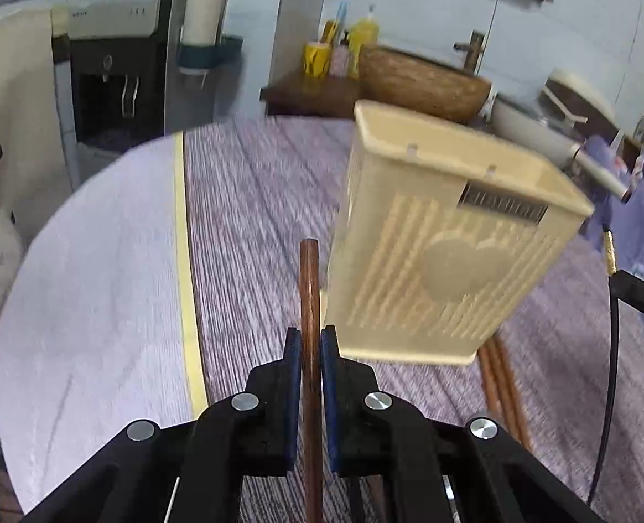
**Question:** Need the farther of the surface at (319, 174) and the surface at (354, 278) from the camera. Tell me briefly.
**Answer:** The more distant is the surface at (319, 174).

**Question:** How far from the camera would you say the surface at (348, 138) is? Tell me briefly.
**Answer:** It's roughly 550 mm from the lens.

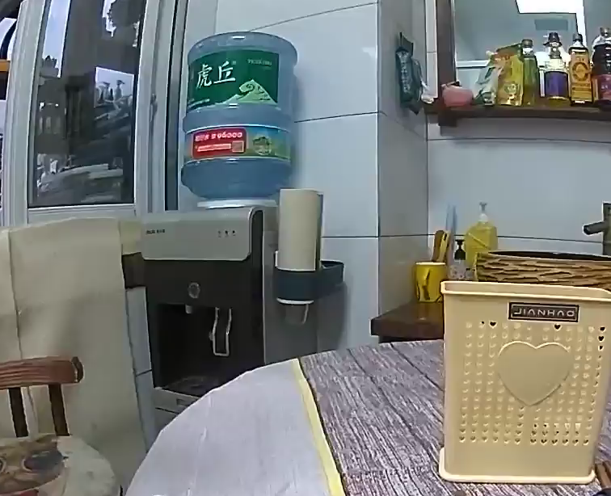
**Question:** Need the farther of the surface at (295, 278) and the surface at (229, 438) from the camera. Tell me briefly.
**Answer:** The more distant is the surface at (295, 278).

**Question:** How far from the camera would you say the surface at (126, 40) is? Tell me briefly.
**Answer:** It's roughly 1155 mm from the lens.

